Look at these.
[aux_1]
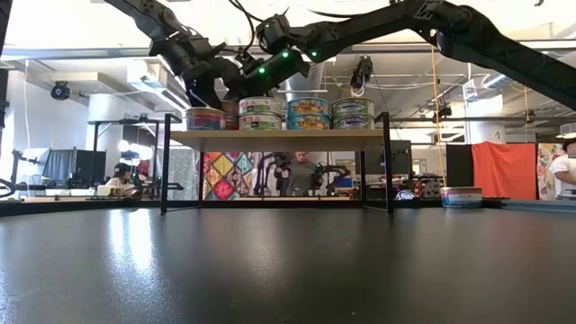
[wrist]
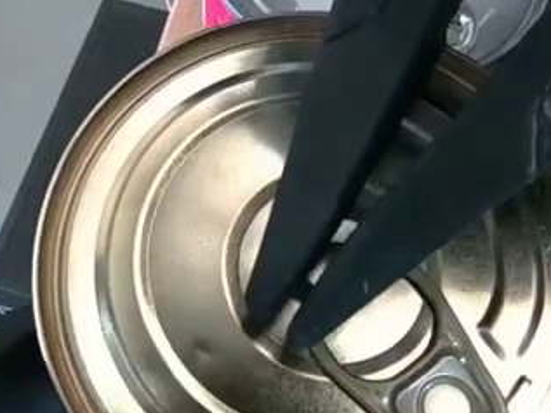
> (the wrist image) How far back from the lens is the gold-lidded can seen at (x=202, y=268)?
Estimated at 8.5 cm.
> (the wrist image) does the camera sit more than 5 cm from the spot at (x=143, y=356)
yes
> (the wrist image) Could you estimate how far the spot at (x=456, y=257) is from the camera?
Estimated at 8.8 cm.
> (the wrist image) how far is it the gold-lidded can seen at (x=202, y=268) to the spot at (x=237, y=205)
1.1 cm
